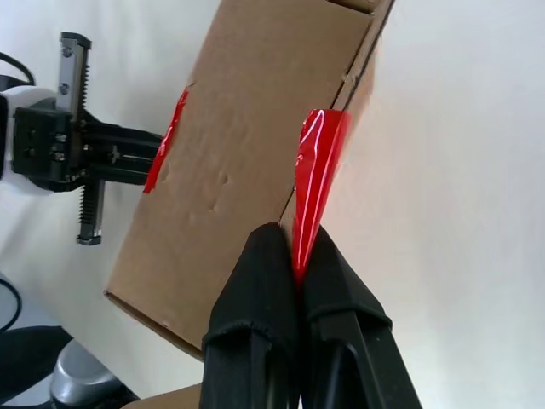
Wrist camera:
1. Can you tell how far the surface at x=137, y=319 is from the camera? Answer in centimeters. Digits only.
11.8
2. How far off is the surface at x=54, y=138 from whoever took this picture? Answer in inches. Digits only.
7.2
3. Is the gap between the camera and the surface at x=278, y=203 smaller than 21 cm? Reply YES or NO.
YES
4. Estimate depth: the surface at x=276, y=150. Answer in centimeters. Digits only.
11.1
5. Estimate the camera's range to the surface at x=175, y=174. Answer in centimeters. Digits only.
12.3
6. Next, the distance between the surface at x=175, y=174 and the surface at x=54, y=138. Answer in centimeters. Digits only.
10.7
